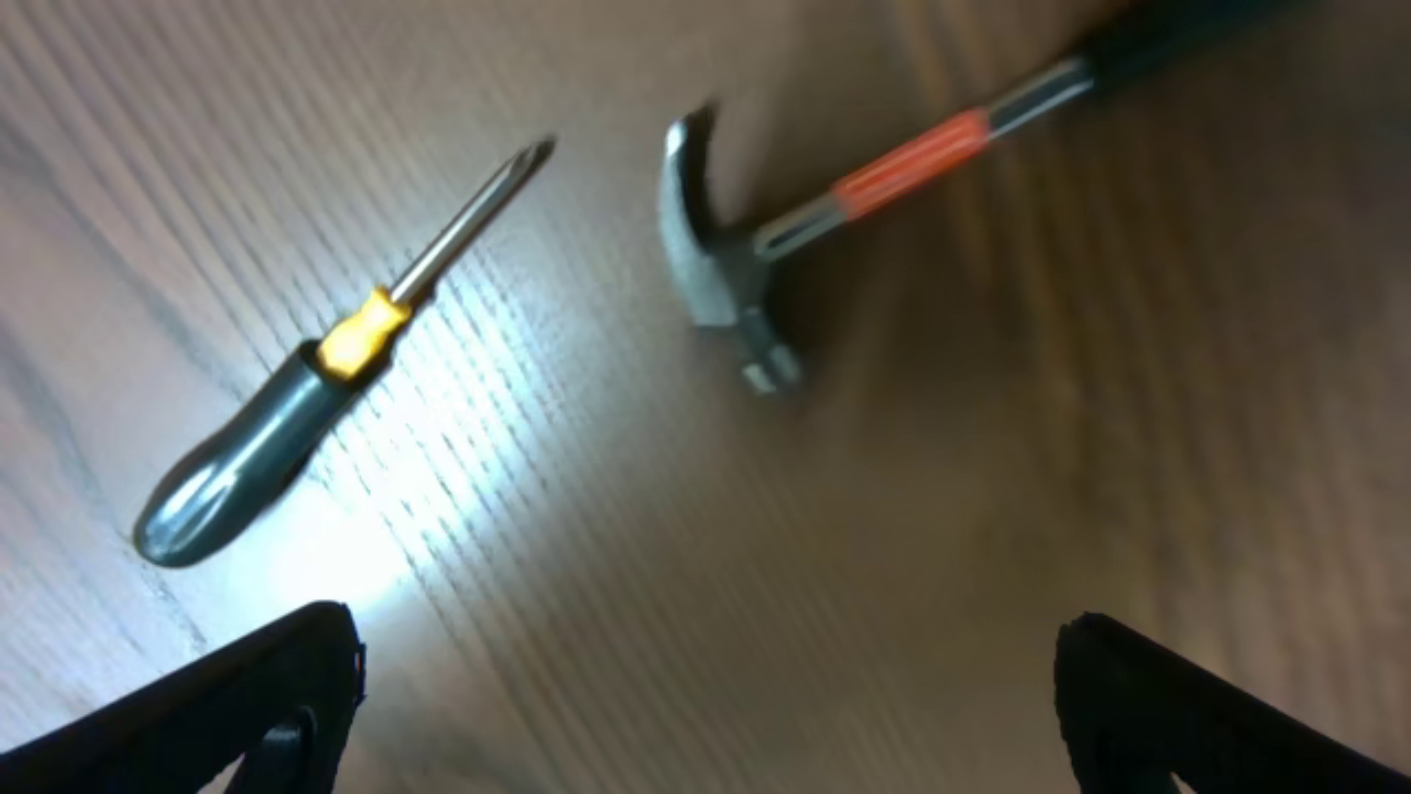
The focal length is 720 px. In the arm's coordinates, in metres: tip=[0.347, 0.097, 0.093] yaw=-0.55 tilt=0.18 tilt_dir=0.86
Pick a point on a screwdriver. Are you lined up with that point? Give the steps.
Screwdriver: at (232, 475)
Where the gripper would land: (696, 420)
Offset right in the image ≈ -0.118 m
Offset up in the image ≈ -0.012 m
Image right, in the arm's axes = (cos(yaw), sin(yaw)) = (cos(-0.55), sin(-0.55)) = (0.853, -0.523)
Image up, in the arm's axes = (-sin(yaw), cos(yaw)) = (0.523, 0.853)
Move = offset right × image right + offset up × image up = -0.118 × (0.853, -0.523) + (-0.012) × (0.523, 0.853) = (-0.107, 0.051) m
Goal = tip + move = (0.347, 0.097) + (-0.107, 0.051) = (0.240, 0.148) m
Distance to move = √((-0.107)² + 0.051²) = 0.119 m
Lined up (within 0.02 m)? 0.119 ≥ 0.02, so no
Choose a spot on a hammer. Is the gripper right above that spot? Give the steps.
Hammer: at (722, 261)
Where the gripper would land: (696, 420)
Offset right in the image ≈ 0.006 m
Offset up in the image ≈ 0.044 m
Image right, in the arm's axes = (cos(yaw), sin(yaw)) = (cos(-0.55), sin(-0.55)) = (0.853, -0.523)
Image up, in the arm's axes = (-sin(yaw), cos(yaw)) = (0.523, 0.853)
Move = offset right × image right + offset up × image up = 0.006 × (0.853, -0.523) + 0.044 × (0.523, 0.853) = (0.028, 0.034) m
Goal = tip + move = (0.347, 0.097) + (0.028, 0.034) = (0.375, 0.131) m
Distance to move = √(0.028² + 0.034²) = 0.044 m
Lined up (within 0.02 m)? 0.044 ≥ 0.02, so no
